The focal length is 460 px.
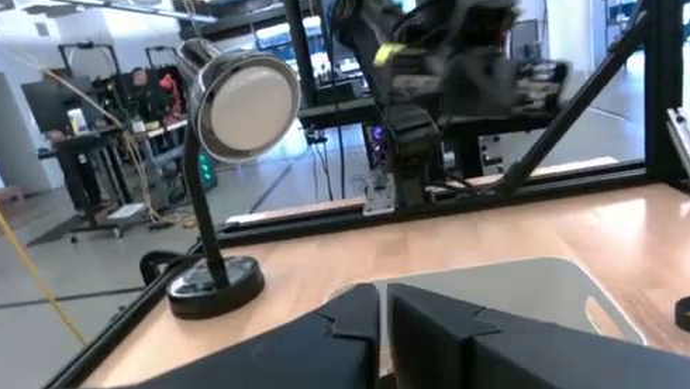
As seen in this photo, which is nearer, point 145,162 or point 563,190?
point 563,190

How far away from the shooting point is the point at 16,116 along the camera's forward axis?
4.72 metres

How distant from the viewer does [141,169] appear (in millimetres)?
4059

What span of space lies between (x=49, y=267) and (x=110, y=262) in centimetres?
62.2

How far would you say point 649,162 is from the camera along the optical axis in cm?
66.6

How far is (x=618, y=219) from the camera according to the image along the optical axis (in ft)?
1.91

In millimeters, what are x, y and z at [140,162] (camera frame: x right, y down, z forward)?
(-1843, -282, 4065)

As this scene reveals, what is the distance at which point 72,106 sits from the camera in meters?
3.93

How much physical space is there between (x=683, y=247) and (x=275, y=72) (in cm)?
47.0

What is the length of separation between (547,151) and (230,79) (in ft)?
1.54

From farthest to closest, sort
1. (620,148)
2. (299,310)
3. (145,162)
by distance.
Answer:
1. (145,162)
2. (620,148)
3. (299,310)

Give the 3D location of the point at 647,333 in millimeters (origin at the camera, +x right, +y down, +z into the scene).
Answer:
(247, 114, 370)

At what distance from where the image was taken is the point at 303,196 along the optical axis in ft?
10.85

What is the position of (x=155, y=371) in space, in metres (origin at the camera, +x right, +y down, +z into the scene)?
(-0.196, 0.183, 0.455)

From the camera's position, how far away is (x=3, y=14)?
453.0cm

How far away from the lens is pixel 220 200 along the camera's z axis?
3.67 meters

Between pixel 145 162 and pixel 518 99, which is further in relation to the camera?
pixel 145 162

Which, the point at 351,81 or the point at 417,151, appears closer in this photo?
the point at 417,151

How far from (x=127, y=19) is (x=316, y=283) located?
4.98 m

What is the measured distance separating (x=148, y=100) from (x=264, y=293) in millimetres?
4209

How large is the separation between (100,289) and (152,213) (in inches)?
46.03

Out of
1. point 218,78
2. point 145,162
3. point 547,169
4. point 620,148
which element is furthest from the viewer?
point 145,162

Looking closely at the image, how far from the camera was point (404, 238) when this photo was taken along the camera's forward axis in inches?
25.94
